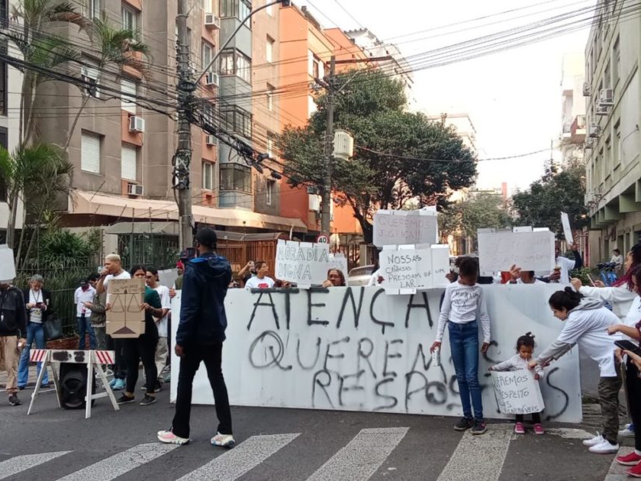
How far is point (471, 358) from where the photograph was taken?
6781 millimetres

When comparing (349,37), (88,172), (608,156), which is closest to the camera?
(88,172)

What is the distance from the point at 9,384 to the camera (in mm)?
9045

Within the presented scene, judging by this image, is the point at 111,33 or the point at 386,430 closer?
the point at 386,430

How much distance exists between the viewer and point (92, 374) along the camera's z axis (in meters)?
8.22

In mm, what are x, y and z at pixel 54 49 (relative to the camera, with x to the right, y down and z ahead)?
(-6326, -4551, 16444)

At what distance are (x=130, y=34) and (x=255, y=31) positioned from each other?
20444 millimetres

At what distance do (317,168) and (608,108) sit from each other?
1292 centimetres

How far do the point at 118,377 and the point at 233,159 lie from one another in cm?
2329

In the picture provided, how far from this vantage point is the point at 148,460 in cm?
606

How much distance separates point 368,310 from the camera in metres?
7.78

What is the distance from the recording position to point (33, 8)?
52.5ft

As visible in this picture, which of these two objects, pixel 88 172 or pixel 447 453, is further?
pixel 88 172

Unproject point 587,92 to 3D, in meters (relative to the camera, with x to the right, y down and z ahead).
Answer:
(14.78, -8.23, 39.98)

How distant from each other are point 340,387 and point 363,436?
1066mm

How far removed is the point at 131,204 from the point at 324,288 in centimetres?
1796

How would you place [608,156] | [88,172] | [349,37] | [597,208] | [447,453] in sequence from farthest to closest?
[349,37], [597,208], [608,156], [88,172], [447,453]

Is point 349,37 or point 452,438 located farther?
point 349,37

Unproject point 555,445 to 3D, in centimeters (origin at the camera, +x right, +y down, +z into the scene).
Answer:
(204, 179, 629)

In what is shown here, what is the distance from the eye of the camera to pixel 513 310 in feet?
23.5

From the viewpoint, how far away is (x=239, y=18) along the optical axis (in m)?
34.0

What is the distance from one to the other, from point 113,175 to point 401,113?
51.8 ft

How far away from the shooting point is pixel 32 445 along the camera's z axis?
678 cm
